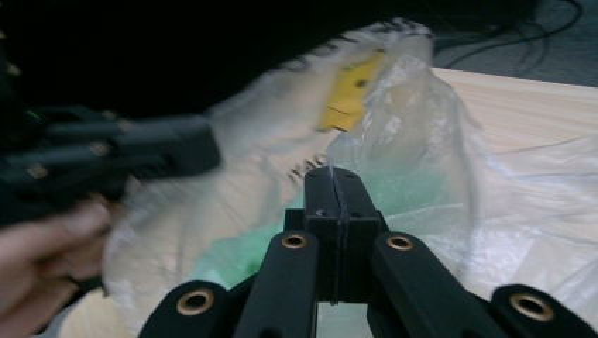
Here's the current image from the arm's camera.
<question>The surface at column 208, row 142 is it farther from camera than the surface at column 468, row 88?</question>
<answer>no</answer>
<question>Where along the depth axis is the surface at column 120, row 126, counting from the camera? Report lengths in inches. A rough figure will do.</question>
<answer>6in</answer>
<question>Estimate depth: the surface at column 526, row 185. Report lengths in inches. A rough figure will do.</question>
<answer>11in</answer>
